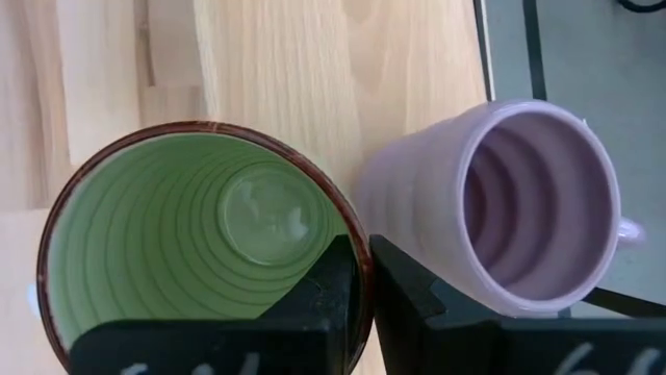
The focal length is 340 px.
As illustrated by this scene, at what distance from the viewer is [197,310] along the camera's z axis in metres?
0.14

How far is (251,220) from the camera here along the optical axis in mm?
180

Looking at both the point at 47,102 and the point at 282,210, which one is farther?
the point at 47,102

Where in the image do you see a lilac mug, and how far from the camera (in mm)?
(531, 209), 157 mm

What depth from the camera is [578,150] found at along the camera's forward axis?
136 mm

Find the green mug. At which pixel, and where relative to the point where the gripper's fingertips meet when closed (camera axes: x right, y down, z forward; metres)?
(199, 240), offset (-0.072, 0.005, 0.048)

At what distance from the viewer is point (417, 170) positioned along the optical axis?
0.15m

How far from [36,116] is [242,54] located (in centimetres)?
14.0

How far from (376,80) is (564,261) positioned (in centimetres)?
15.1

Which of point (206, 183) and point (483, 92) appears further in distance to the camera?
point (483, 92)

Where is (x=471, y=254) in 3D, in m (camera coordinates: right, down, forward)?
(0.049, 0.023, 0.117)

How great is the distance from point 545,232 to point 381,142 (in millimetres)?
110

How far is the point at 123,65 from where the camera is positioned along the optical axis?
8.97 inches

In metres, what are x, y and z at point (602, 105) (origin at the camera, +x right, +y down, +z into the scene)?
(1.170, -0.359, 1.432)

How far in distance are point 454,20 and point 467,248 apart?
19.7 centimetres

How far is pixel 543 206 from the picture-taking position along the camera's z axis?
0.501 feet

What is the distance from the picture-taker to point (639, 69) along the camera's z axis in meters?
1.49

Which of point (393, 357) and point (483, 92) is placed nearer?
point (393, 357)

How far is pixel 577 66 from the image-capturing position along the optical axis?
1403 millimetres
